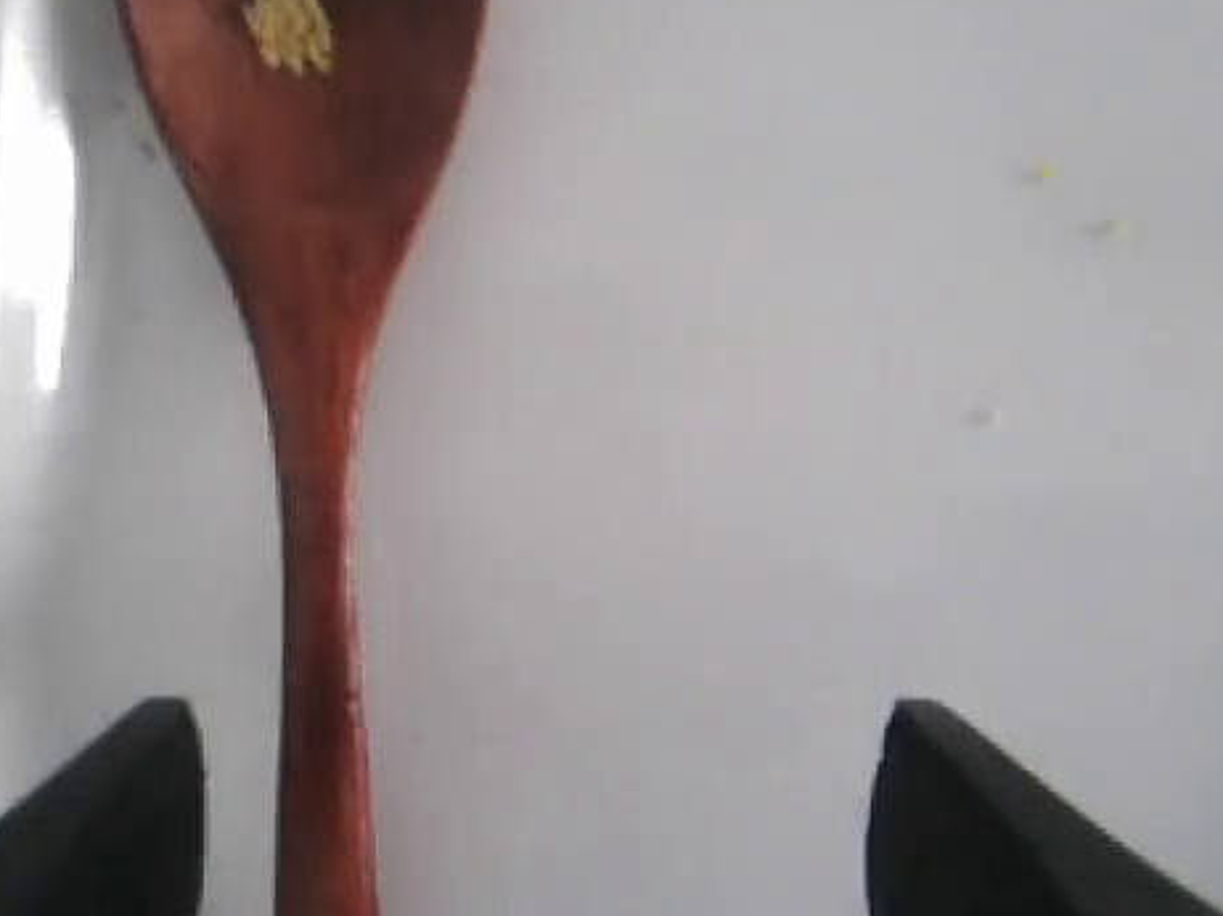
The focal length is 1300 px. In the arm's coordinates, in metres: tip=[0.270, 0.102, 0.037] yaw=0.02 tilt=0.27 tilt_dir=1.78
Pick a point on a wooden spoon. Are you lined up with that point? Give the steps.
Wooden spoon: pixel (300, 14)
Going straight down, the gripper lands at: (561, 664)
Offset right in the image ≈ -0.033 m
Offset up in the image ≈ 0.082 m
Image right, in the arm's axes = (cos(yaw), sin(yaw)) = (cos(0.02), sin(0.02)) = (1.000, 0.020)
Image up, in the arm's axes = (-sin(yaw), cos(yaw)) = (-0.020, 1.000)
Move = offset right · image right + offset up · image up = -0.033 · (1.000, 0.020) + 0.082 · (-0.020, 1.000) = (-0.035, 0.081) m
Goal = tip + move = (0.270, 0.102) + (-0.035, 0.081) = (0.235, 0.183) m
Length of the move = √((-0.035)² + 0.081²) = 0.088 m
Lined up (within 0.02 m)? 0.088 ≥ 0.02, so no
